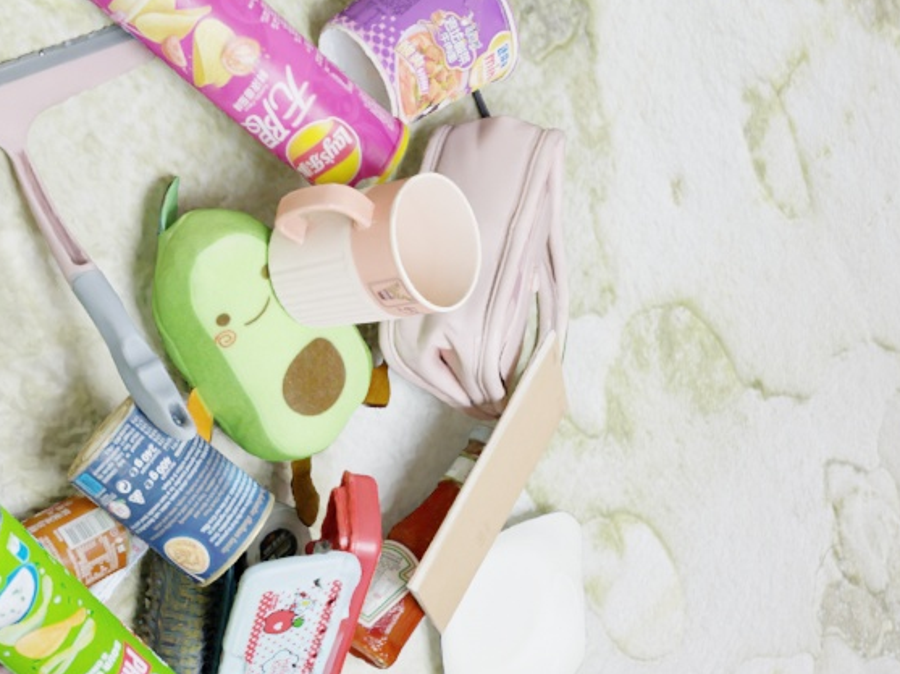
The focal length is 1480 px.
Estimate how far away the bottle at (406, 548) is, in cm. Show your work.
Edge pixels: (475, 427), (387, 668)
Physical span ≈ 19.8 cm
Span in pixels = √((475 − 387)² + (668 − 427)²) = 257 px
Distance from the camera = focal length × physical span ÷ span in pixels = 1480 × 19.8 ÷ 257 = 114.0 cm
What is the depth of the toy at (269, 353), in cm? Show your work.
Edge pixels: (172, 176), (378, 407)
Physical span ≈ 20.7 cm
Span in pixels = √((378 − 172)² + (407 − 176)²) = 310 px
Distance from the camera = focal length × physical span ÷ span in pixels = 1480 × 20.7 ÷ 310 = 98.8 cm
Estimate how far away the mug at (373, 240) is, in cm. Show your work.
Edge pixels: (267, 250), (481, 250)
Physical span ≈ 13.0 cm
Span in pixels = 481 − 267 = 214 px
Distance from the camera = focal length × physical span ÷ span in pixels = 1480 × 13.0 ÷ 214 = 89.9 cm
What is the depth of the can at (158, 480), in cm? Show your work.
Edge pixels: (97, 430), (247, 548)
Physical span ≈ 11.9 cm
Span in pixels = √((247 − 97)² + (548 − 430)²) = 191 px
Distance from the camera = focal length × physical span ÷ span in pixels = 1480 × 11.9 ÷ 191 = 92.2 cm
